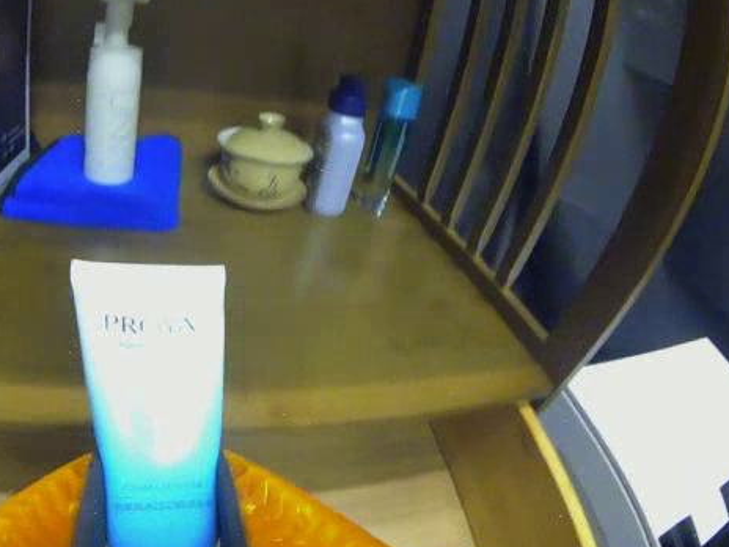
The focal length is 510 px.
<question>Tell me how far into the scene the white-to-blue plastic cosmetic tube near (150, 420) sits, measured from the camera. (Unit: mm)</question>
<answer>118 mm.</answer>
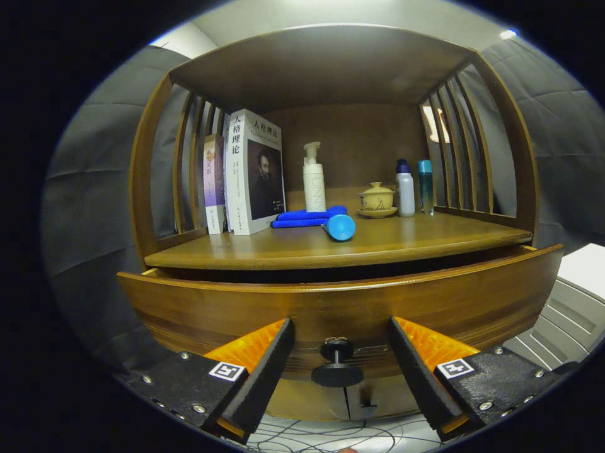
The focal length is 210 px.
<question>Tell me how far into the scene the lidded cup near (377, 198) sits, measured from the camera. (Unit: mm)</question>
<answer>380 mm.</answer>
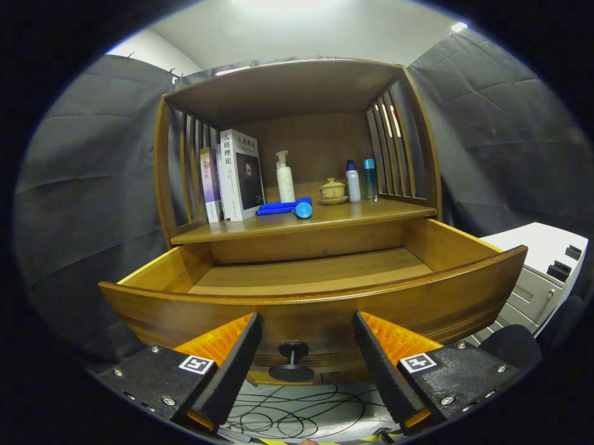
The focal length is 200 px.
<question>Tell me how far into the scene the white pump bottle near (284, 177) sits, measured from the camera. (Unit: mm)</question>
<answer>557 mm.</answer>
